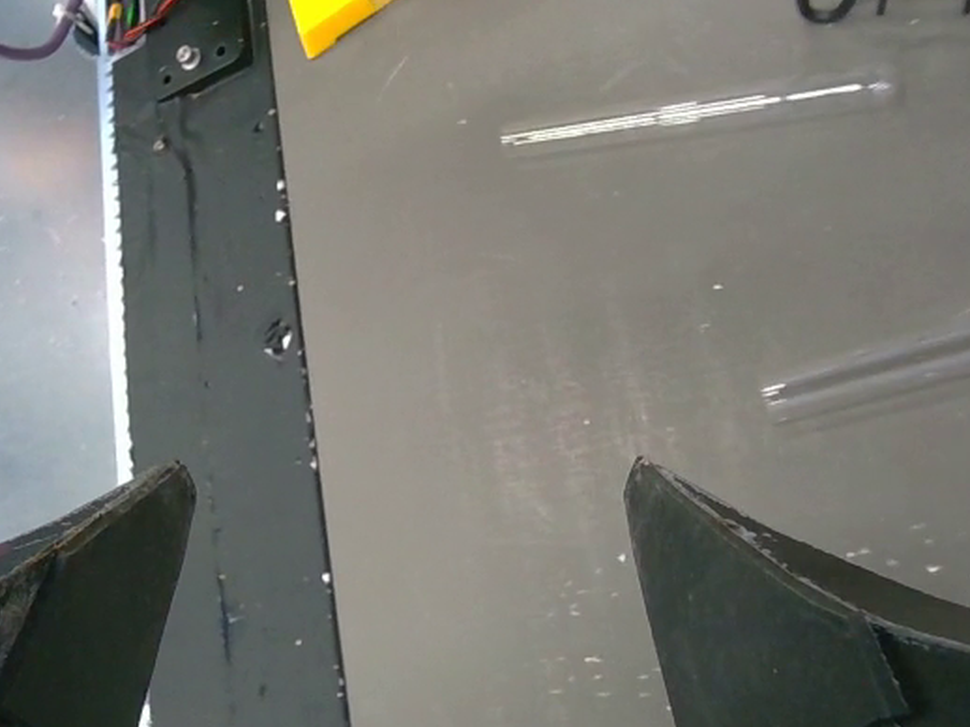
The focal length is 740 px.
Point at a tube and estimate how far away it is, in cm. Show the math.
Location: (824, 96)
Edges: (503, 142), (894, 85)
Apparent span = sqrt((894 - 503)^2 + (142 - 85)^2) = 395 px
Actual span: about 15.2 cm
Depth = focal length * actual span / apparent span = 740 * 15.2 / 395 = 28.5 cm
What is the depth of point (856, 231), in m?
0.27
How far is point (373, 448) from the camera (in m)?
0.34
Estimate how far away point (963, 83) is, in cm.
25.7
